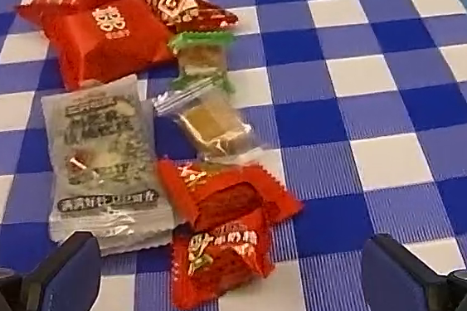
Sliding a ruler held flat across the picture from its bottom edge upward, which of the green candy @ (x=203, y=58) or the grey sachet @ (x=104, y=170) does the ruler reach first?

The grey sachet.

Which edge should a side-to-side scan start from, right or left, if the tan candy @ (x=207, y=124) is meant to come after the grey sachet @ (x=104, y=170)?

Left.

Is a leftward move in the image the correct choice for getting from the tan candy @ (x=207, y=124) to the grey sachet @ (x=104, y=170)?

Yes.

